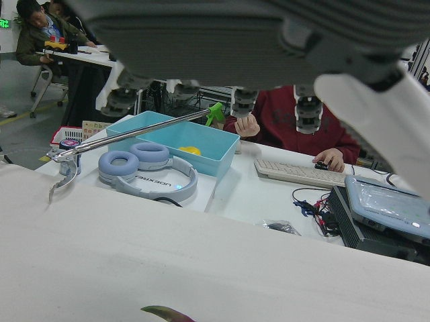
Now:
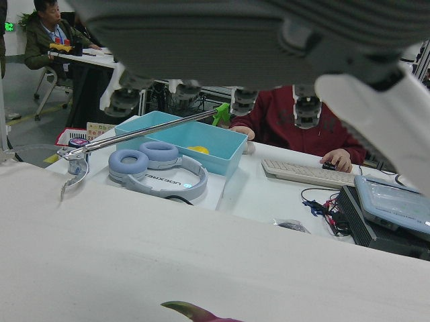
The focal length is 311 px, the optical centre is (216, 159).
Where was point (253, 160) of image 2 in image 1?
[246, 160]
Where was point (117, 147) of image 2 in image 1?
[109, 148]
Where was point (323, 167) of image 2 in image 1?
[315, 167]
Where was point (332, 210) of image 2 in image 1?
[322, 210]
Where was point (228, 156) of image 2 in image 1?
[219, 157]
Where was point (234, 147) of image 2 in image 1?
[226, 148]
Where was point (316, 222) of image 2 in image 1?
[306, 222]
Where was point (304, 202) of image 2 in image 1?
[295, 203]
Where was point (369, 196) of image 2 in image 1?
[358, 197]
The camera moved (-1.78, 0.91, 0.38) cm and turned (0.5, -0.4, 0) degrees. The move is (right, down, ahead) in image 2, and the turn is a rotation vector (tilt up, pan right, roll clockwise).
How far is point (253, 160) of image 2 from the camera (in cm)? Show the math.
In image 1: (246, 160)
Lens distortion: small
Without the rotation = (246, 160) rotated by (-0.5, 0.4, 0) degrees = (248, 163)
Parallax in x = 248 - 253 = -5 px, too small to triangulate
Depth by eye: about 104.4 cm
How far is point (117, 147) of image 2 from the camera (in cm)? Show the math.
In image 1: (109, 148)
Lens distortion: small
Without the rotation = (109, 148) rotated by (-0.5, 0.4, 0) degrees = (111, 151)
Parallax in x = 111 - 117 = -6 px, too small to triangulate
Depth by eye: about 80.6 cm
